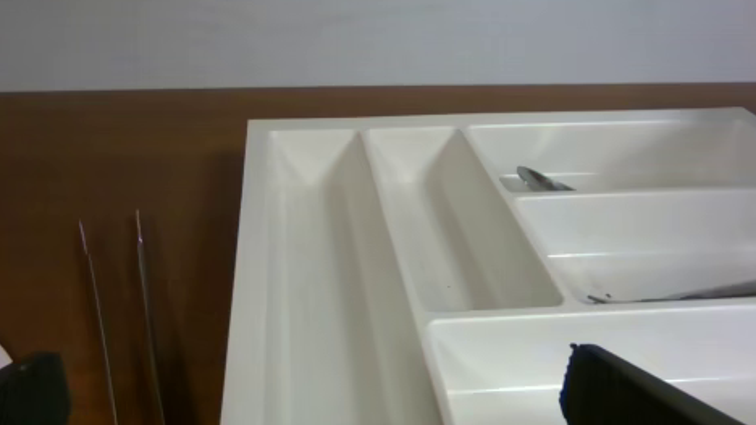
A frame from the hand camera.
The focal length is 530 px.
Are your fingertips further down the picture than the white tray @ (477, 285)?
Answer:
yes
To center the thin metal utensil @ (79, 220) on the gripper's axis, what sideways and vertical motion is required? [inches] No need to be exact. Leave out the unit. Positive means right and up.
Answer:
-7, -5
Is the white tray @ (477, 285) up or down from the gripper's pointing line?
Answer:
down
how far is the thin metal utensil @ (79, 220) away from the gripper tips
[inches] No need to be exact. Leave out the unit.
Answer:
14
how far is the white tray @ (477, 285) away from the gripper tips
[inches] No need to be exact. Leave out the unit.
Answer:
10
